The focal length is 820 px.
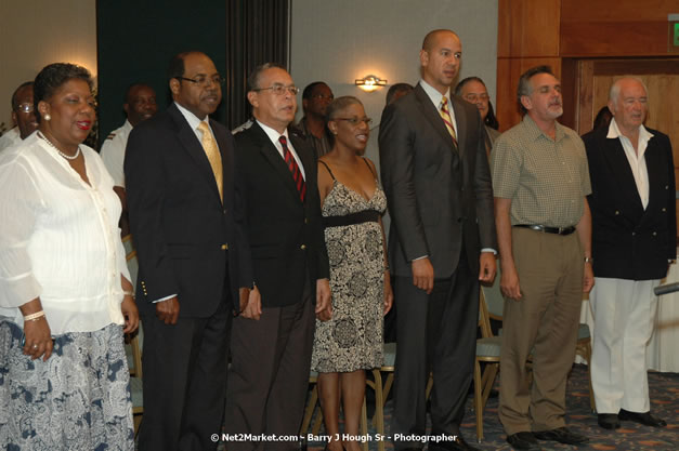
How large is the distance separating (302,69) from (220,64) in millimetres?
942

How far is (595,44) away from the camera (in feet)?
26.8

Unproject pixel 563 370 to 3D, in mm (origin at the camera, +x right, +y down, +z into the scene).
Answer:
(1211, 784, 4438)

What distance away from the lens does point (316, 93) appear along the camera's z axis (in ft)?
20.9

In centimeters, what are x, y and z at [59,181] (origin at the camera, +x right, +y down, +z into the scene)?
(-95, -15, 277)

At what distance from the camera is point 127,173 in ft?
10.5

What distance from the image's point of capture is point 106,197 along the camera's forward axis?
2.95m

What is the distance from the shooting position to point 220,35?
31.0ft

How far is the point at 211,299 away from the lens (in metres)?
3.25

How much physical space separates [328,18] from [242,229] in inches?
252

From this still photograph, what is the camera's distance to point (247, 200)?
3.56 metres

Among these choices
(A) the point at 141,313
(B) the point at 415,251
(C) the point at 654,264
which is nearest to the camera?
(A) the point at 141,313

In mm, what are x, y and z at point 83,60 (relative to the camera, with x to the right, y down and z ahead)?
(-2934, -1902, 9430)

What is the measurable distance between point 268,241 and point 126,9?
682 centimetres

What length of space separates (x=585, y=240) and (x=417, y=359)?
127 centimetres

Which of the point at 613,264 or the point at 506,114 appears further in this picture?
the point at 506,114

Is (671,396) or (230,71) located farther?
(230,71)

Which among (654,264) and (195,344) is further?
(654,264)

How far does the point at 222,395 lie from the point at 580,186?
2.25 meters

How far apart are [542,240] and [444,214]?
0.62m

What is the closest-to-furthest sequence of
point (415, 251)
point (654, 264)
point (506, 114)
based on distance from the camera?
point (415, 251), point (654, 264), point (506, 114)

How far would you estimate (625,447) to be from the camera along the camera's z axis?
14.2ft

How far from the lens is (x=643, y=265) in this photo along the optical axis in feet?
15.5
